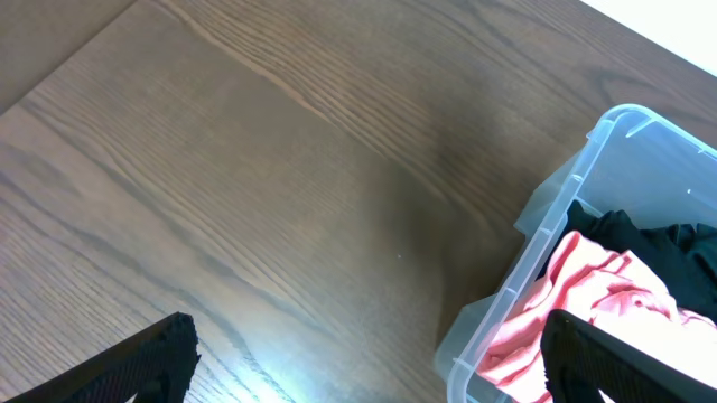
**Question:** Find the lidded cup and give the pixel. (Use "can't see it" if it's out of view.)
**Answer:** can't see it

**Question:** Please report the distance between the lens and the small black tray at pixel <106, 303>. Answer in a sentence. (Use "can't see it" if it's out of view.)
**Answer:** can't see it

